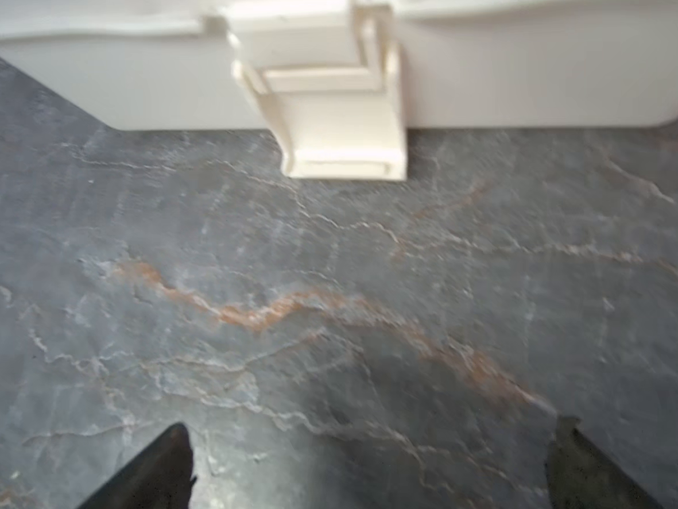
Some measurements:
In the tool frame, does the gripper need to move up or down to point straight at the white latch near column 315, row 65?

up

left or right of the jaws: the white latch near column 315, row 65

left

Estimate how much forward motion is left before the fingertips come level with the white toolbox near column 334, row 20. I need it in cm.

3.1 cm

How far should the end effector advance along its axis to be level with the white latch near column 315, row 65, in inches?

1.9 in

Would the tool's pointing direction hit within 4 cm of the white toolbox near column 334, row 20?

no

